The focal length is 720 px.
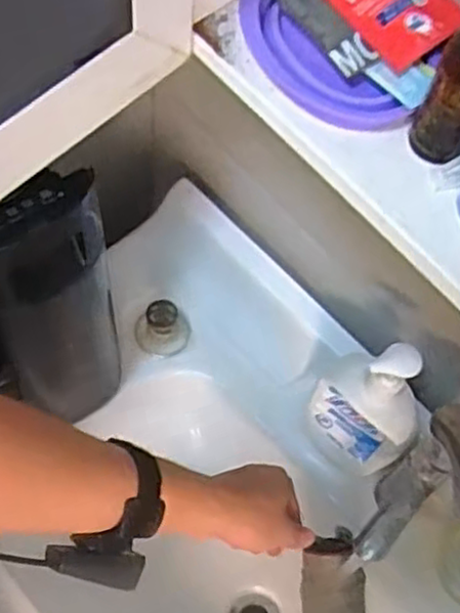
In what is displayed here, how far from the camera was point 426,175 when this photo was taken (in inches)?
18.57

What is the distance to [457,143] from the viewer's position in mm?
465

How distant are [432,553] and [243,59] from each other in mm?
509

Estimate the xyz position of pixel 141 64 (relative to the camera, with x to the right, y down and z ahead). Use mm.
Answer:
(-56, -141, 480)

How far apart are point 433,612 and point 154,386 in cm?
37.4

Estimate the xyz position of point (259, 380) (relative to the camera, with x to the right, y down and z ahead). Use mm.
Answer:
(31, 83, 792)

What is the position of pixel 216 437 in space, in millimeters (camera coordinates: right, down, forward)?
(-14, 137, 741)

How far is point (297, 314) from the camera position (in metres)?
0.79

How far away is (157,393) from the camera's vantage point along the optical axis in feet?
2.50

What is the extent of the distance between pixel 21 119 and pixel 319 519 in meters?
0.51

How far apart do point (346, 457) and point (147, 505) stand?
1.006ft

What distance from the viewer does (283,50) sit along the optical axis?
1.657 ft

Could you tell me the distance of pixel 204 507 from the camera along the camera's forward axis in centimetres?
51.5

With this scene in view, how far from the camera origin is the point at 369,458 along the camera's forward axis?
2.349ft

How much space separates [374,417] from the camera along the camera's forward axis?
0.65 metres

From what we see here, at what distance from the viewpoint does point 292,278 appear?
80.1 cm
